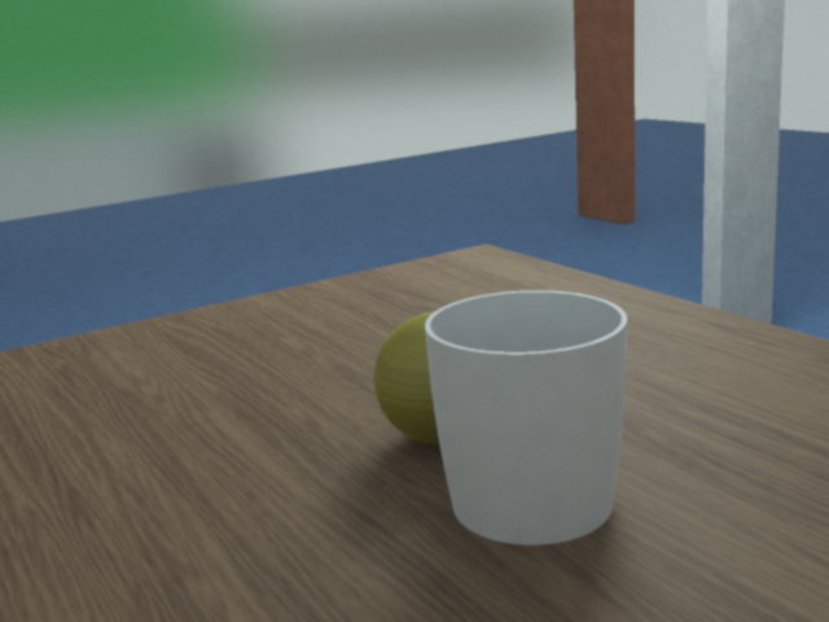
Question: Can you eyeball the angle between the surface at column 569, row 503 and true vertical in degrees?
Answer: 7

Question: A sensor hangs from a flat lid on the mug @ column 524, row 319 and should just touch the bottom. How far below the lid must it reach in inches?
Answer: 3.3

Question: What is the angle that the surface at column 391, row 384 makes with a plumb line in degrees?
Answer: 13

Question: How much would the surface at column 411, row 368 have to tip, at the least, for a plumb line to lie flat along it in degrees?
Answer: 28

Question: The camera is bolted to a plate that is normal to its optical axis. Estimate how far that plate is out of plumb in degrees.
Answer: 17

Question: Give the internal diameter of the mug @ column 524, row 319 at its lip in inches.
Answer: 3.1

